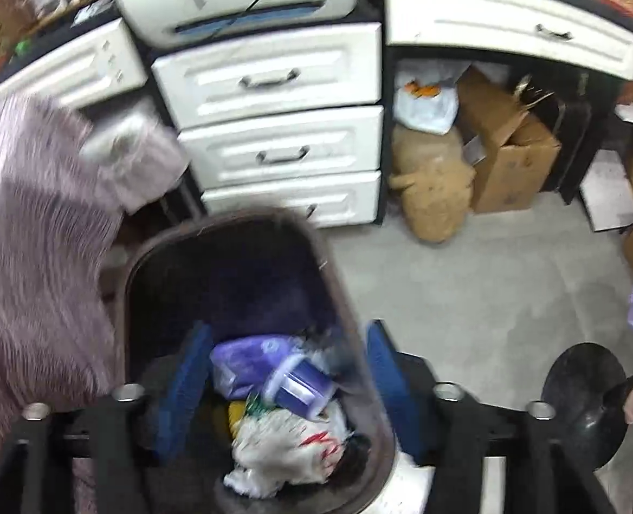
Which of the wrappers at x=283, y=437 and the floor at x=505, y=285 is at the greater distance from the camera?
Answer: the floor
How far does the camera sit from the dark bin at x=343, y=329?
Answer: roughly 10.4 inches
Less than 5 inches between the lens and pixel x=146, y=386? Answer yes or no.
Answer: yes
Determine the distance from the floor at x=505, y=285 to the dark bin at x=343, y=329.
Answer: roughly 30.5 inches
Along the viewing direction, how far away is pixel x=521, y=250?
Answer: roughly 35.3 inches
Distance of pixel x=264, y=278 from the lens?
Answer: roughly 16.1 inches
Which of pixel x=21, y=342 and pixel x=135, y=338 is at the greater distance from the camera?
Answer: pixel x=135, y=338
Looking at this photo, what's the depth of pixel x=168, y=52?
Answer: roughly 19.4 inches
